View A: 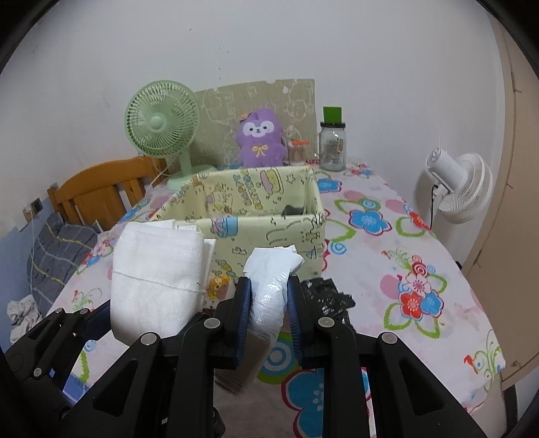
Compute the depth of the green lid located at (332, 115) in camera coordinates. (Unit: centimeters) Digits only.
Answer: 46.9
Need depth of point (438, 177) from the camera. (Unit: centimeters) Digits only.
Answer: 51.0
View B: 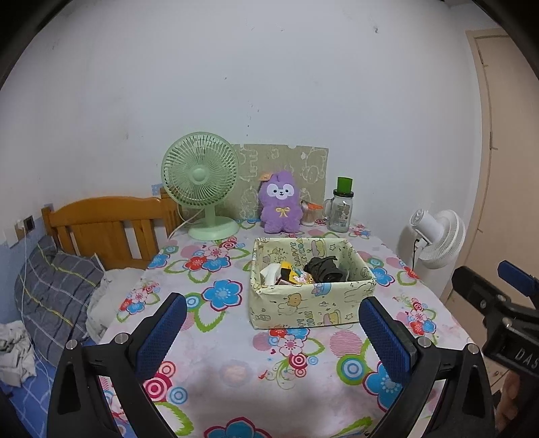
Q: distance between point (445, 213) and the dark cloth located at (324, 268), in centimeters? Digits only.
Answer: 79.2
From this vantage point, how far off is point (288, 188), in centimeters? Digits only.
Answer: 68.1
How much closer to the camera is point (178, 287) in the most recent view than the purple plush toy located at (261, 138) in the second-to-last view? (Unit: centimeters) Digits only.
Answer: 12.9
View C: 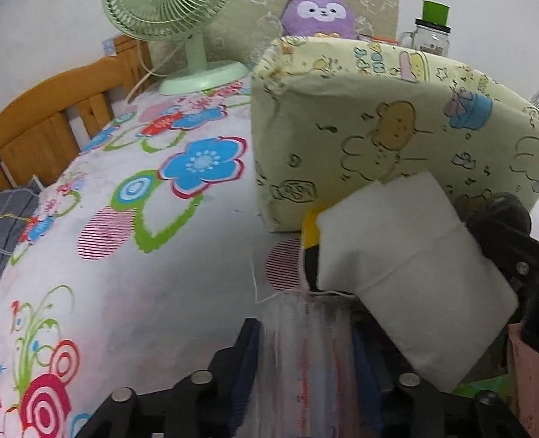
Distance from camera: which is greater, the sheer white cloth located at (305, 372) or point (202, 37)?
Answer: point (202, 37)
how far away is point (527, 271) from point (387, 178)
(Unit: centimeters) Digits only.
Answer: 7.9
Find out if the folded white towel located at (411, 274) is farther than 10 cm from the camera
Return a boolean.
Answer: false
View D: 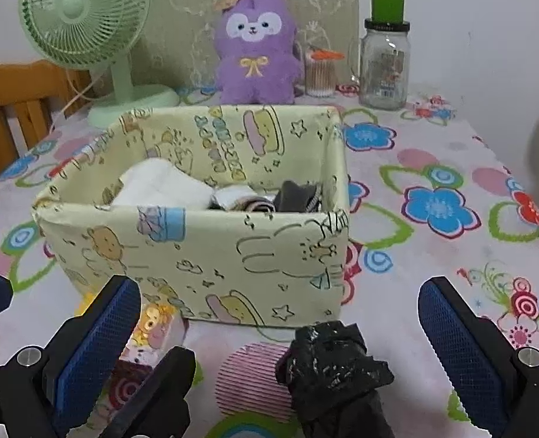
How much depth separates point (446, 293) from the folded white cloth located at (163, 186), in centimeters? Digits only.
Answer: 17.9
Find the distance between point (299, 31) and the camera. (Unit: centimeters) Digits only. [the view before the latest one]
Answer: 41.2
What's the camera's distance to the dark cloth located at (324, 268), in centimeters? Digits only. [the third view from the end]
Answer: 34.1
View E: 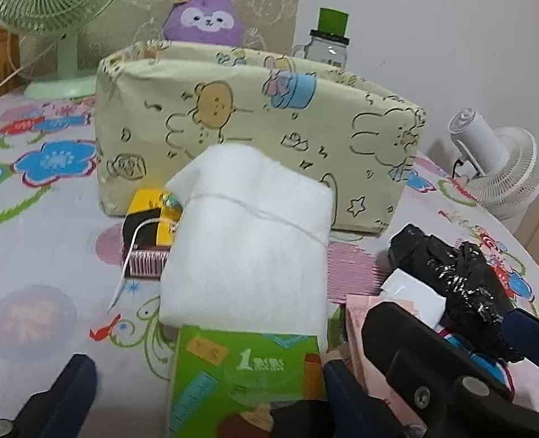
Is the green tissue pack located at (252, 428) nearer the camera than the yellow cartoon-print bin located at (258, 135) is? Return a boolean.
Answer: true
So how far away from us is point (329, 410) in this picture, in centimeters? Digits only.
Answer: 9.4
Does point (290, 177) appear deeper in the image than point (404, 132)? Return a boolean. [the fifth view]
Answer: false
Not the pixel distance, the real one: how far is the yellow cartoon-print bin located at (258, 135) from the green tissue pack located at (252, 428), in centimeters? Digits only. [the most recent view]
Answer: 14.2
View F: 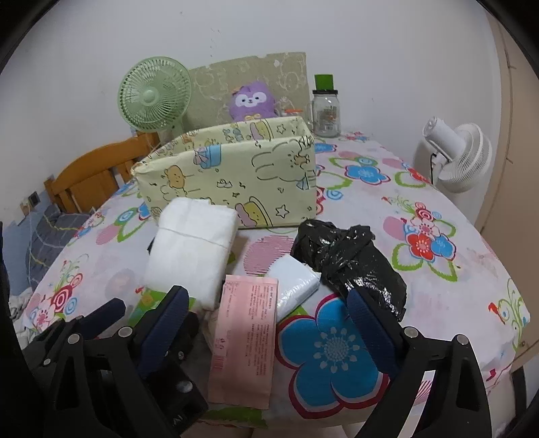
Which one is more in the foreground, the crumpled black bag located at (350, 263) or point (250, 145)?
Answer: crumpled black bag located at (350, 263)
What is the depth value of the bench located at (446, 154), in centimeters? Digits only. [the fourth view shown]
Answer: 41.2
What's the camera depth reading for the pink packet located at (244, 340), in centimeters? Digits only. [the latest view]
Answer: 11.5
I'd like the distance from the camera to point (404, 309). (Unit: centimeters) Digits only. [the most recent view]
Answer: 11.5
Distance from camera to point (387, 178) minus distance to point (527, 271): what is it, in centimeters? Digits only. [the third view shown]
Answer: 5.8
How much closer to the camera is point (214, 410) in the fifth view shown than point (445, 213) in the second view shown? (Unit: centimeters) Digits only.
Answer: 60.4
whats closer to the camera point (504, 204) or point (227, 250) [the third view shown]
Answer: point (504, 204)
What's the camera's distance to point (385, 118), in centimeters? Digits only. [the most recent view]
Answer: 57.6
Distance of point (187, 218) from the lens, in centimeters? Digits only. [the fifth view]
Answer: 13.3
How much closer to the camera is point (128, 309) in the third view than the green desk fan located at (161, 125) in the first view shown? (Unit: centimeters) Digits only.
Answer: 27.1
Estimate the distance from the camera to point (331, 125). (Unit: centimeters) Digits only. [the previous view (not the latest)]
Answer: 18.7
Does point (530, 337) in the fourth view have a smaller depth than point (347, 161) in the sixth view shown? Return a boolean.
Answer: true
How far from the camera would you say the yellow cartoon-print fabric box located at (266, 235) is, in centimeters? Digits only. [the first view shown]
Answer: 19.7
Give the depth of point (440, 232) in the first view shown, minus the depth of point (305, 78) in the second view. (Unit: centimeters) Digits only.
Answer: 22.8
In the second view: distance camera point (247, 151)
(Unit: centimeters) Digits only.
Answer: 69.1
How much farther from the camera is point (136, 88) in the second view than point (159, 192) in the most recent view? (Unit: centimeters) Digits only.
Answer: 32.3
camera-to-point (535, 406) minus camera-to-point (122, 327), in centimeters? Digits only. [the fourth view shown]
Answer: -4.7
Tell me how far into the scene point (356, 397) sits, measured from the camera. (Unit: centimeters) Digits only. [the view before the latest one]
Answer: 8.2
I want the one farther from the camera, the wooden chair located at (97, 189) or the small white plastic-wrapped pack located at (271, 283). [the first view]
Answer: wooden chair
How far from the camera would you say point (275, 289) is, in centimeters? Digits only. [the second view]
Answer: 27.3
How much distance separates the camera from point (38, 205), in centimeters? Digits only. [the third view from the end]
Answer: 19.4
